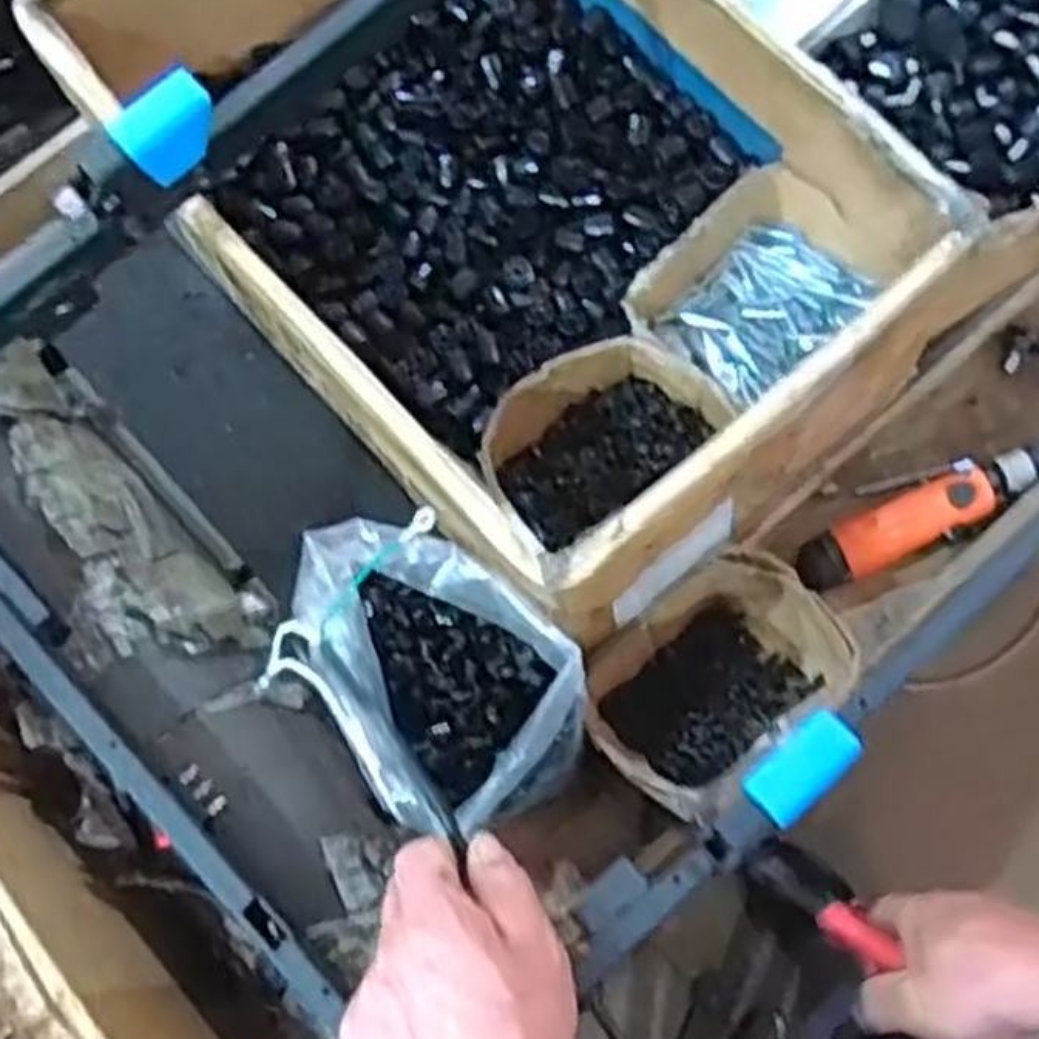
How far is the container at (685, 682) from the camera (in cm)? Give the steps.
Endpoints: (615, 768), (819, 597)
Physical size ≈ 17.7 cm
Size in the image = √((819 - 615)² + (768 - 597)²) = 266 px
Focal length ≈ 1150 px
Distance from the camera = focal length · physical size / size in the image = 1150 · 17.7 / 266 = 76.5 cm
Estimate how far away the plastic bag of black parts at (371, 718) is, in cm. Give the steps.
Endpoints: (302, 547), (564, 781)
Physical size ≈ 20.5 cm
Size in the image = √((564 - 302)² + (781 - 547)²) = 351 px
Distance from the camera = focal length · physical size / size in the image = 1150 · 20.5 / 351 = 67.2 cm
